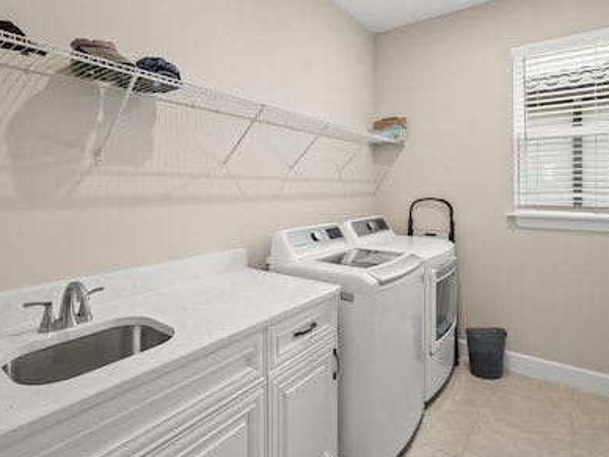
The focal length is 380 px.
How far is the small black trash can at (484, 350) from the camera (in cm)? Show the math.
Edges: (486, 326), (486, 379)
True size ≈ 35.9 cm
Size in pixels = 379 − 326 = 53 px
Depth = focal length × true size / size in pixels = 380 × 35.9 / 53 = 257.4 cm
